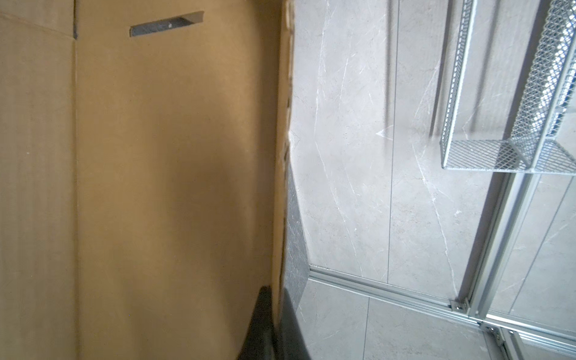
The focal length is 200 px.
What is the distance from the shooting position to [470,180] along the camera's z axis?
0.415 meters

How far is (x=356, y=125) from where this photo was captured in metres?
0.443

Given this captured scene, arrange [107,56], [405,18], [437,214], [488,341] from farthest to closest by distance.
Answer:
[488,341], [437,214], [405,18], [107,56]

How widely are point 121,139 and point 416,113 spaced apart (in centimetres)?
44.8

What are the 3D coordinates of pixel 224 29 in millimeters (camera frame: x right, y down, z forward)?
(-33, -72, 103)

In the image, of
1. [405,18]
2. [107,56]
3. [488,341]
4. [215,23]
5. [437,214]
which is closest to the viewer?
[215,23]

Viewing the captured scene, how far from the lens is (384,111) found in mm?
413

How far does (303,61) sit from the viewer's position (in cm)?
42.3

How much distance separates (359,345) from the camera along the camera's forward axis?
1.764ft

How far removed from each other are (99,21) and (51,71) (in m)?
0.046

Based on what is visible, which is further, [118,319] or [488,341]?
[488,341]

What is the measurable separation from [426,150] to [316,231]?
348mm

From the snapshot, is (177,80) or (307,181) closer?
(177,80)

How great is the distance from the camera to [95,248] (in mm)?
146

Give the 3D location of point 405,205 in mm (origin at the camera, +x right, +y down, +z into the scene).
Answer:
(267, 55, 486)

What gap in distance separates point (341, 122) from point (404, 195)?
210 millimetres

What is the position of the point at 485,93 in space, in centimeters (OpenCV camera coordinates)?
(31.5, -13.0, 34.8)

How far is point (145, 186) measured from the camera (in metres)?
0.129

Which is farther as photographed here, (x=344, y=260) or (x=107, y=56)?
(x=344, y=260)

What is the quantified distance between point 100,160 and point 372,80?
0.422m

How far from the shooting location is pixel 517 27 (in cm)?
30.6

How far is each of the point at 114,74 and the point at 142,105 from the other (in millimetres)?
34

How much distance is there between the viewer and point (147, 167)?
0.128m
